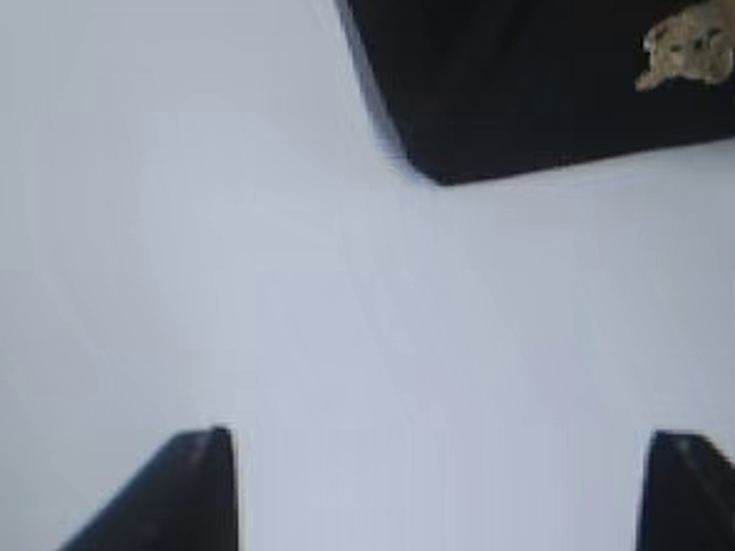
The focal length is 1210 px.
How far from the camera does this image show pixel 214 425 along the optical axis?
32.9 centimetres

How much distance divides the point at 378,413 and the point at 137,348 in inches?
2.63

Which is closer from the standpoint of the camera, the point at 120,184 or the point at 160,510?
the point at 160,510

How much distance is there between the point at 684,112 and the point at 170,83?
145 millimetres

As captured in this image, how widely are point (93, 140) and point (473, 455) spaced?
0.448 feet

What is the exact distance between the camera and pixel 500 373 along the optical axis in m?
0.34

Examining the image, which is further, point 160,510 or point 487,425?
point 487,425

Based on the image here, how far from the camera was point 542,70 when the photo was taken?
0.30m

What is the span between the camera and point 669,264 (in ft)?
1.17

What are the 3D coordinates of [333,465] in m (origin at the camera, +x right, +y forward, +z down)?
(-0.009, 0.330, 0.050)

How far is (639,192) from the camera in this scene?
0.36 meters

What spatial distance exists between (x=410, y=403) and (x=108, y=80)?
0.12m

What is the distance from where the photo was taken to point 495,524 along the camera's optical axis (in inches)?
13.04

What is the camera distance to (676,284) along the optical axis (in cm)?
35.5

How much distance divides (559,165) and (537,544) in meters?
0.11

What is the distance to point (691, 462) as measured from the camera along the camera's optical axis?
10.9 cm

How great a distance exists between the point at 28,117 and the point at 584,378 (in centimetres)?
17.1

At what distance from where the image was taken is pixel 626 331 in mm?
349

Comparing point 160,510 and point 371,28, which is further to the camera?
point 371,28

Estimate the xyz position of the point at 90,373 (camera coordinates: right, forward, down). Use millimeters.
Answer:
(-73, 327, 26)

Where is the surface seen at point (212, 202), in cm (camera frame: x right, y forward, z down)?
(-4.3, 34.2, -2.1)
